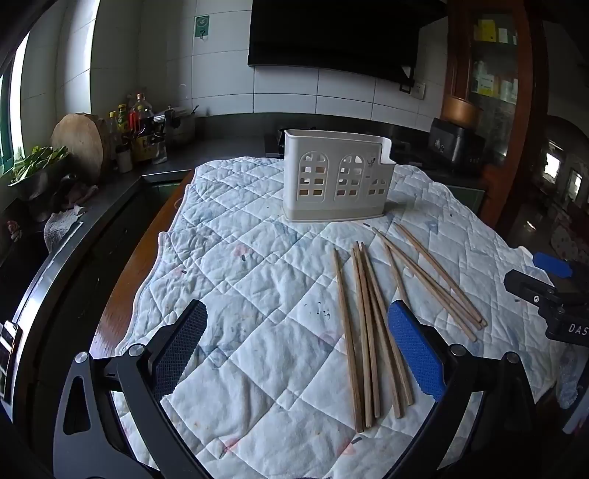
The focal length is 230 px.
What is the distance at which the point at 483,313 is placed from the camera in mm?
225

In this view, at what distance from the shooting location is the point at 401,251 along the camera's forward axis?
1.061 feet

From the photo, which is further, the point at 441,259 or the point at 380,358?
the point at 441,259

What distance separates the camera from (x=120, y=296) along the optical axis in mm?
234

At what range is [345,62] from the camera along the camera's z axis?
0.860 metres

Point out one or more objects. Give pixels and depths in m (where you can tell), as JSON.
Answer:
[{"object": "quilted white cloth", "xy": [257, 276], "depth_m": 0.277}, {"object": "dark kitchen counter", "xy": [206, 147], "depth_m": 0.861}, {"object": "bowl", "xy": [36, 165]}, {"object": "cream utensil holder", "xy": [333, 180], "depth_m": 0.345}, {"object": "round wooden board", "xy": [83, 143]}]

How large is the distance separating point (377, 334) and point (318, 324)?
65 mm

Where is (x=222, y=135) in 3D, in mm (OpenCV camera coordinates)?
(-385, -531, 1043)

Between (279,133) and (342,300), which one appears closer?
(342,300)

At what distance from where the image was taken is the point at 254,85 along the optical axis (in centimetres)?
94.0

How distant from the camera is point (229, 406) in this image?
147 mm

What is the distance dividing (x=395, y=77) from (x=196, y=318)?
53.21 inches

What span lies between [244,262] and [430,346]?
25.8 centimetres

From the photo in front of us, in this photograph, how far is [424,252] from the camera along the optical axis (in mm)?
323

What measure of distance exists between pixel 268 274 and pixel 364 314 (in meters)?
0.126

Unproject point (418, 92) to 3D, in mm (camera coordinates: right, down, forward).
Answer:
(732, -881, 1015)

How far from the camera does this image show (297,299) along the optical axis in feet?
0.821
